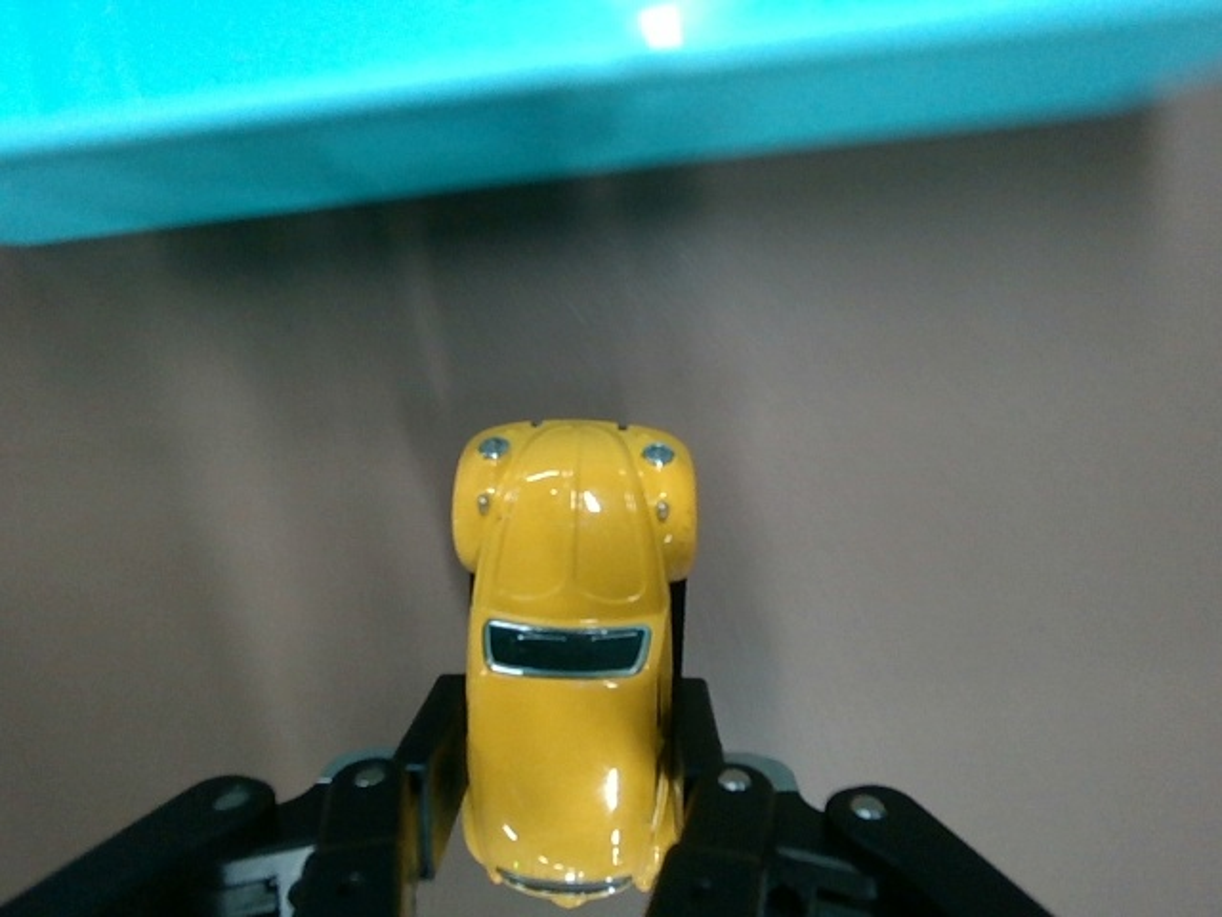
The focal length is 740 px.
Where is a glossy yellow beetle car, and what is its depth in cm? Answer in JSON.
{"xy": [573, 652], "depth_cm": 13.4}
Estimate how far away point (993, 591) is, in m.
0.222
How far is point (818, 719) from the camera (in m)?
0.230
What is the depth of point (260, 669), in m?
0.227
